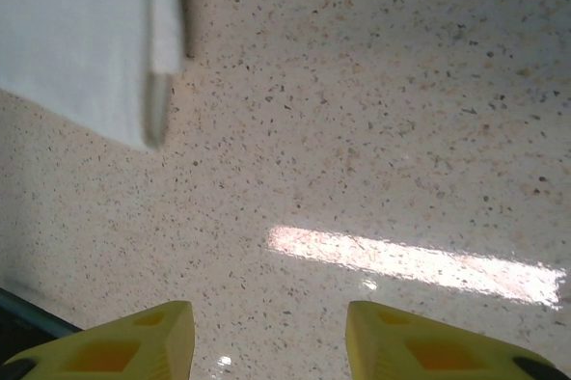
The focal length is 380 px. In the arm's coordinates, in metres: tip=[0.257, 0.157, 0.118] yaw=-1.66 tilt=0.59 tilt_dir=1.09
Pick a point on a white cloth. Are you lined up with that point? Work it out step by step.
White cloth: at (70, 25)
Going straight down, the gripper lands at: (388, 202)
Error right in the picture ≈ -0.237 m
Error up in the picture ≈ 0.102 m
Picture right, in the arm's axes = (cos(yaw), sin(yaw)) = (cos(-1.66), sin(-1.66)) = (-0.089, -0.996)
Picture up, in the arm's axes = (-sin(yaw), cos(yaw)) = (0.996, -0.089)
Move = error right × picture right + error up × picture up = -0.237 × (-0.089, -0.996) + 0.102 × (0.996, -0.089) = (0.123, 0.227) m
New position = tip + move = (0.257, 0.157) + (0.123, 0.227) = (0.380, 0.384) m
Distance to move = √(0.123² + 0.227²) = 0.258 m
Lined up (within 0.02 m)? 0.258 ≥ 0.02, so no
